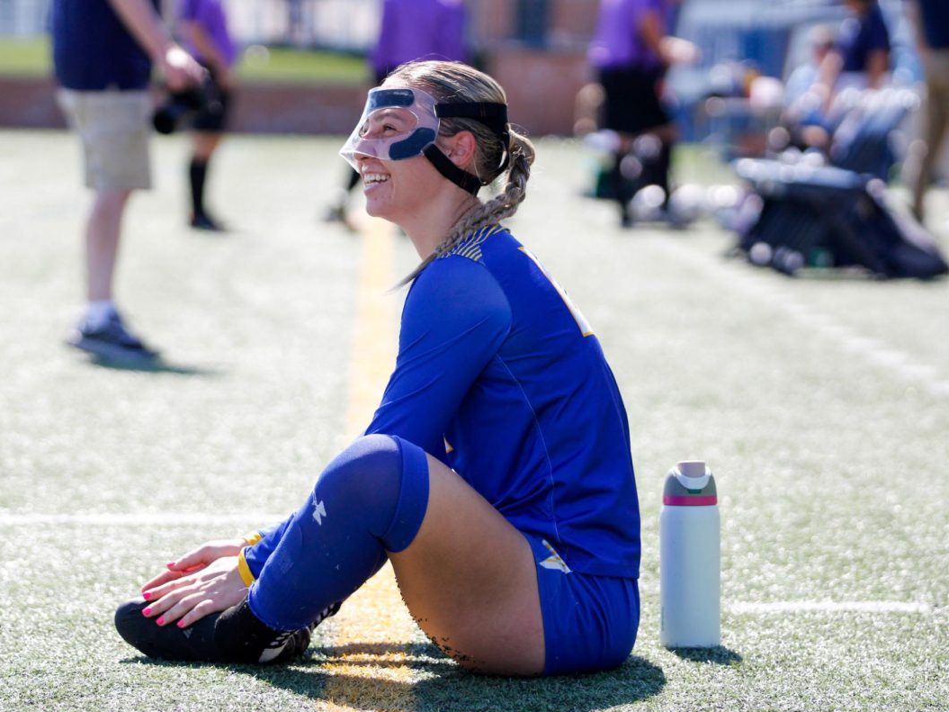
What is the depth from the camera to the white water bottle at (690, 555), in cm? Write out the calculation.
Edges: (690, 460), (689, 648)
Physical size across the line of sight ≈ 38.7 cm
Size in pixels = √((690 - 689)² + (648 - 460)²) = 188 px
Focal length ≈ 3110 px
Depth = focal length · physical size / size in pixels = 3110 · 38.7 / 188 = 640.2 cm
